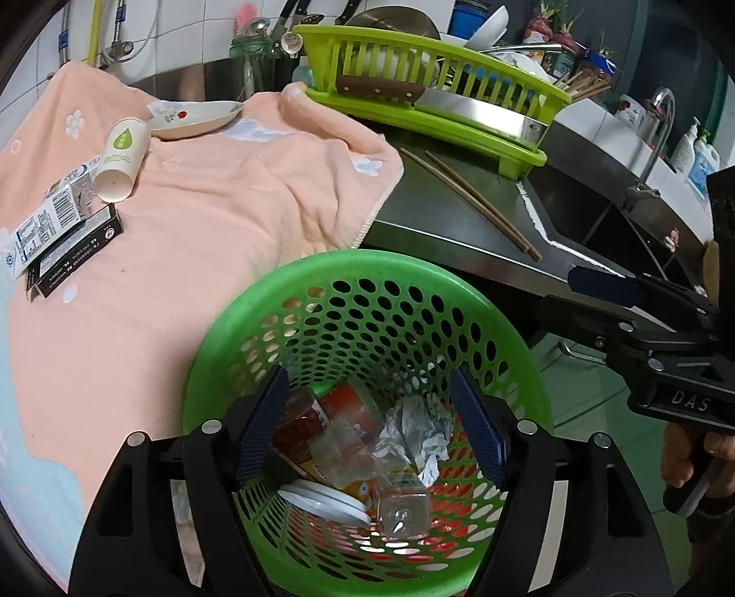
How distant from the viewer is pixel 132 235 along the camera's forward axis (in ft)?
0.59

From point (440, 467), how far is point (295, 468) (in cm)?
15.6

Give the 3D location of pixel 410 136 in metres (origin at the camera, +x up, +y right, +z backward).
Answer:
(0.267, 0.068, -0.415)

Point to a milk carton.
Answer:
[51,216]

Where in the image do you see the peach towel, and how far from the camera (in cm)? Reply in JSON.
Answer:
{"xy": [207, 207], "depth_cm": 21.0}

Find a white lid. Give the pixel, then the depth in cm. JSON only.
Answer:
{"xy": [322, 503], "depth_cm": 18.8}

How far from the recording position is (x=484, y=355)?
0.25m

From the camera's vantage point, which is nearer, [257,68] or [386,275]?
[386,275]

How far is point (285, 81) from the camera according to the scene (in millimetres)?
446

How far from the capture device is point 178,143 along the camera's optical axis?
0.30m

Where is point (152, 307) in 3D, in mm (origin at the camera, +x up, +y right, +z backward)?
(-8, -144, -147)

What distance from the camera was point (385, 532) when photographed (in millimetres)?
177

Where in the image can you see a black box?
[74, 250]

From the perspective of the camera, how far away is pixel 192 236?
0.624 feet

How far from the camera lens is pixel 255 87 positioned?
1.455ft

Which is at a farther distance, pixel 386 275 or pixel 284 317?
pixel 386 275

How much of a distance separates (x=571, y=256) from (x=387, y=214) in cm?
23.4

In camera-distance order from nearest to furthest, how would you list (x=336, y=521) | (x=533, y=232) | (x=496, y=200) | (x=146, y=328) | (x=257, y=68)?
(x=146, y=328) < (x=336, y=521) < (x=533, y=232) < (x=496, y=200) < (x=257, y=68)

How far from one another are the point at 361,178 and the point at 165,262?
0.660 feet

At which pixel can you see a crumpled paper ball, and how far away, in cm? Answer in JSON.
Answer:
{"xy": [418, 432], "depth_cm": 28.6}

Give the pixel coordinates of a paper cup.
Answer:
(122, 159)

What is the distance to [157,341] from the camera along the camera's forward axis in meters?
0.14

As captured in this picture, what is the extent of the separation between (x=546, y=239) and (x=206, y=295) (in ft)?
1.15
